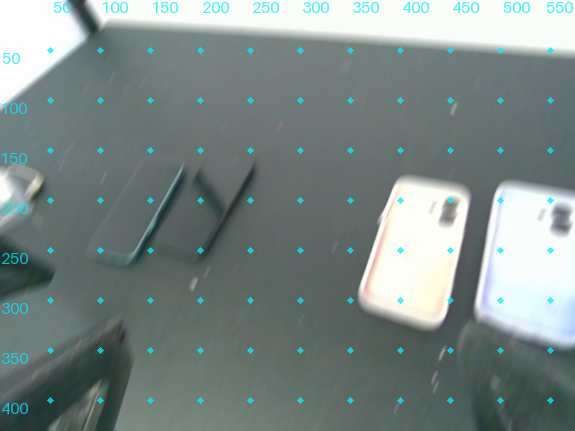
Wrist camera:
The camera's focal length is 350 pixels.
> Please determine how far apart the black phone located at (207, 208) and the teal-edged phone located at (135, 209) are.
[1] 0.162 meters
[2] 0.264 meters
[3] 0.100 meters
3
